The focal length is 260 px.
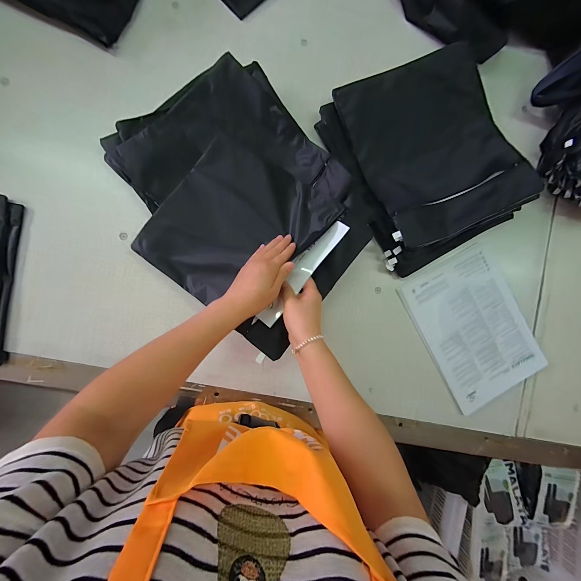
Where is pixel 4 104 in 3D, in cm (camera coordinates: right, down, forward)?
(-49.1, -32.0, 45.0)

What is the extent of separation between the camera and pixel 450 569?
0.723ft

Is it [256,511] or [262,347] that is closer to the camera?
[256,511]

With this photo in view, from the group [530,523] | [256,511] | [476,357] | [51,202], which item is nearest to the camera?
[256,511]

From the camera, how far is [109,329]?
18.35 inches

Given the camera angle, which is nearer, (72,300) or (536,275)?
(72,300)

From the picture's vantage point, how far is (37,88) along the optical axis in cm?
45.3

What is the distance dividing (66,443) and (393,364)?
49.5 centimetres

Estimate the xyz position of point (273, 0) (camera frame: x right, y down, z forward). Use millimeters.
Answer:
(-33, -554, 501)

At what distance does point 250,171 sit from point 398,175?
0.283 m

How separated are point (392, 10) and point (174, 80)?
0.461m

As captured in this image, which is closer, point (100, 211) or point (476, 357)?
point (100, 211)

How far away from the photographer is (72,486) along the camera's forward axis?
0.668 feet

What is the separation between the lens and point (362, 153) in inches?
19.71

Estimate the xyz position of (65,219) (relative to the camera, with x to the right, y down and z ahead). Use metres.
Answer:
(-0.397, -0.124, 0.462)

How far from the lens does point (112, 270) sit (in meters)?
0.473

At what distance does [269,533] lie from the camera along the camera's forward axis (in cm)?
20.4

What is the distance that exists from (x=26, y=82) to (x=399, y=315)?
2.598 ft

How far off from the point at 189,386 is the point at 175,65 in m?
0.603

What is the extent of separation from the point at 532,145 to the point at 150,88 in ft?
2.485

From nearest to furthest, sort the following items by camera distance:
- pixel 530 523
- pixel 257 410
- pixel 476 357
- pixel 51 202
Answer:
pixel 257 410 < pixel 51 202 < pixel 476 357 < pixel 530 523

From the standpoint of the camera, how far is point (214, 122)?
474mm

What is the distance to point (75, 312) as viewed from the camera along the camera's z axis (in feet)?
1.517
